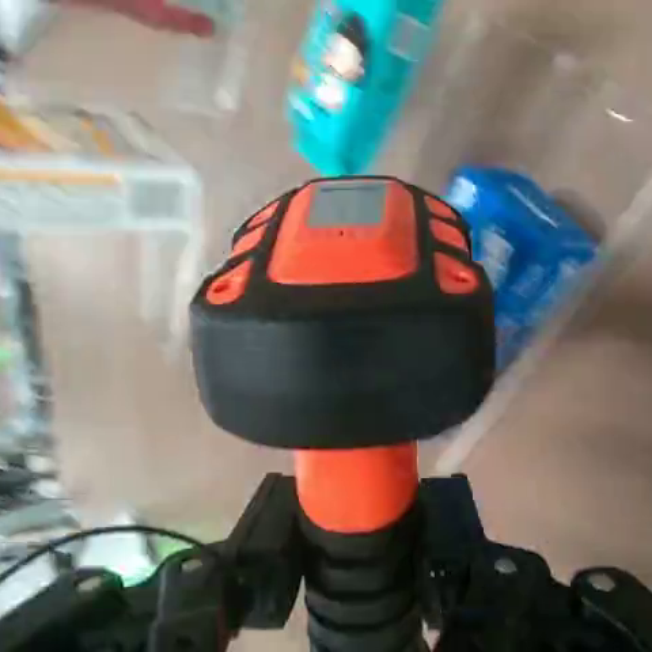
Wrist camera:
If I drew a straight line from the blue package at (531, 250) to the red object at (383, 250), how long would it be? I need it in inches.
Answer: 6.4in
